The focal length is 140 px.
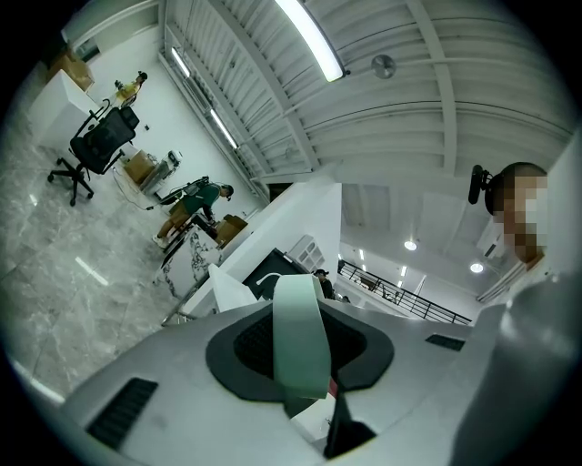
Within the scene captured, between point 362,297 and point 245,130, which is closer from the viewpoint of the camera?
point 245,130

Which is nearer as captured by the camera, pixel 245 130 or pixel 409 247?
pixel 245 130

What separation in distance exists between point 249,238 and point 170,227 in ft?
4.858

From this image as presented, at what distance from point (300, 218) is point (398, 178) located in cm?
125.3

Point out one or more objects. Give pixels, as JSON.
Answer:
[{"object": "soap dish", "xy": [302, 341]}]

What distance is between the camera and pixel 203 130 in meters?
3.196

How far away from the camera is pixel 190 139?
3.072m

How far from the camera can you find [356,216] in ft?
22.631

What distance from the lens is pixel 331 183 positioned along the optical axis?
193.0 centimetres

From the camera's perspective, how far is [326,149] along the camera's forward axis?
1926 millimetres

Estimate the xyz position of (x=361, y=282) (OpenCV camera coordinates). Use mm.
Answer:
(3590, 2724, 6658)

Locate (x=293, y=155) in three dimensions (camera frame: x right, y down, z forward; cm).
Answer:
(-1.6, -150.9, 250.7)

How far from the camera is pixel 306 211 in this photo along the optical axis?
1.768 metres

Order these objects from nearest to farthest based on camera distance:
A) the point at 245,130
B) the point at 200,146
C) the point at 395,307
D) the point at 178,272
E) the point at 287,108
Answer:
the point at 178,272 → the point at 287,108 → the point at 245,130 → the point at 200,146 → the point at 395,307

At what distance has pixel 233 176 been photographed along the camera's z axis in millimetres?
4241

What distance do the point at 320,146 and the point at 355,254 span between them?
25.756 ft

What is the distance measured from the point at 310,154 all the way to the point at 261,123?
135.8 cm

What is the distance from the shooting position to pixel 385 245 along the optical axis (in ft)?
20.618
